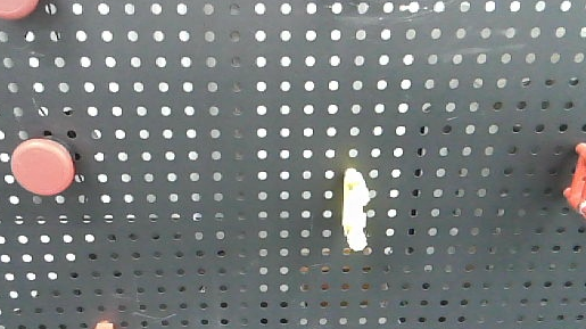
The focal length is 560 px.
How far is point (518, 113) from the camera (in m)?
0.382
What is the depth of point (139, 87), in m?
0.362
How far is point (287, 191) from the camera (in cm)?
40.0
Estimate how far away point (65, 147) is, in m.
0.376
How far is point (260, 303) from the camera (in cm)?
44.2
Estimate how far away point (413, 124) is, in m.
0.380
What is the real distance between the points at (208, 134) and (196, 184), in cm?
3.8
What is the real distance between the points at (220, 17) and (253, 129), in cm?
7.4
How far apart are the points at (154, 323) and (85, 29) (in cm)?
22.5
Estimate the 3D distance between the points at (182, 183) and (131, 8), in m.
0.118
